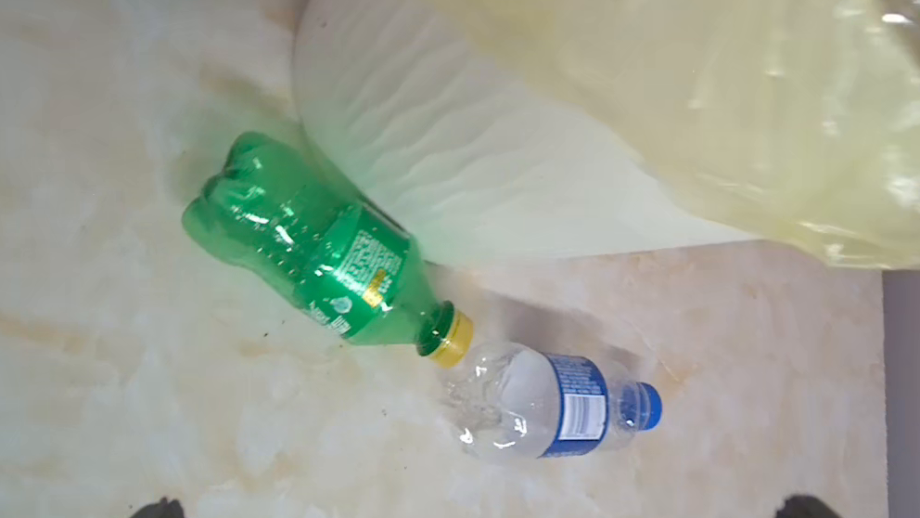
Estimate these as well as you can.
**To end up at the cream-white bin near [499, 174], should the green bottle be nudged left or right?**
right

**Is the green bottle too wide to fit between the fingers when they open to 30mm?**
yes

